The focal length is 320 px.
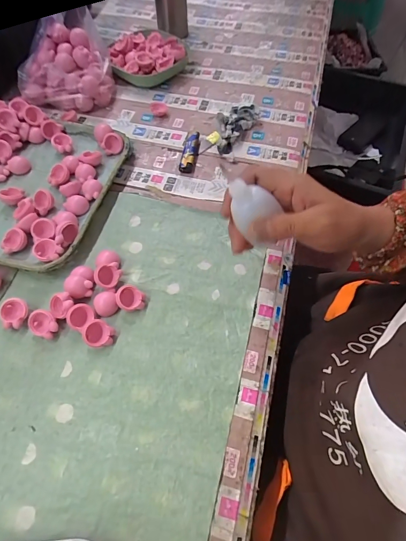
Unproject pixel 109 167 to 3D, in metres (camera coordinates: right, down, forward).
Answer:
(-0.139, -0.154, 0.482)

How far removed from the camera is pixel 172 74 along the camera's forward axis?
0.581m

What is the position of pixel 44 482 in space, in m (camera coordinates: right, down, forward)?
(-0.142, 0.191, 0.291)

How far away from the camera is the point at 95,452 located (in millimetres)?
303

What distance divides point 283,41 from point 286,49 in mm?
23

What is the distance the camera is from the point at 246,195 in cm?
28.5

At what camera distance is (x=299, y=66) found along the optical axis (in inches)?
24.97

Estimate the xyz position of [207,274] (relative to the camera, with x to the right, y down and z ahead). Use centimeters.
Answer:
(0.6, 0.5, 40.1)

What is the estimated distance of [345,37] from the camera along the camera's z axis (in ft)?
6.314

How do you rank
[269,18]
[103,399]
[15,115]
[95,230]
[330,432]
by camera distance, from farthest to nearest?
[269,18] > [15,115] > [95,230] > [103,399] > [330,432]

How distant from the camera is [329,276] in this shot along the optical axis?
488mm

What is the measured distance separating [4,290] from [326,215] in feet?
1.205

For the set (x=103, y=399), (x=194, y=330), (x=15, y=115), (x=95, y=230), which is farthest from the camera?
(x=15, y=115)

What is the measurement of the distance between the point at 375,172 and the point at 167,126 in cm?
56.8

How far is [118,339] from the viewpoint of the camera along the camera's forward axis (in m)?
0.355

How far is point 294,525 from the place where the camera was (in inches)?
12.66

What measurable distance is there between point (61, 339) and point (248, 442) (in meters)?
0.222

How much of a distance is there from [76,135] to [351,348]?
48.7 cm

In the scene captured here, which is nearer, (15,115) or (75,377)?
(75,377)

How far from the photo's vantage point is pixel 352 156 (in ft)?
2.825

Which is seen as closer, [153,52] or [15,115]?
[15,115]

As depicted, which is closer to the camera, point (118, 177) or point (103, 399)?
point (103, 399)

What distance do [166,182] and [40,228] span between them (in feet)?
0.600
